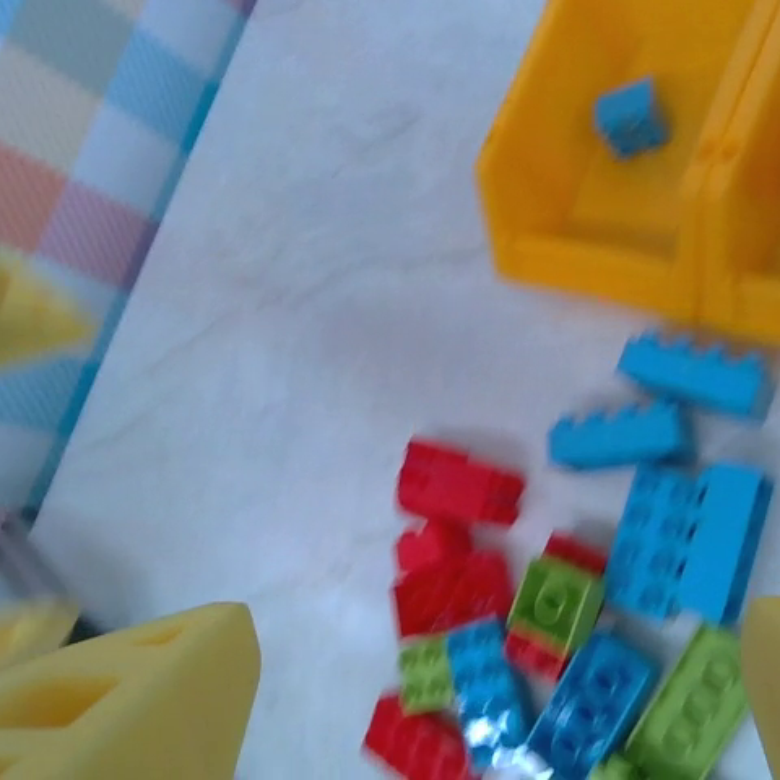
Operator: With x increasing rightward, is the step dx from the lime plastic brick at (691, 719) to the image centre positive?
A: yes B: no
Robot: B: no
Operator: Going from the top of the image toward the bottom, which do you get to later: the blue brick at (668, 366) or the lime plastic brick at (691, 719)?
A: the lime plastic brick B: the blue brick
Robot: A: the lime plastic brick
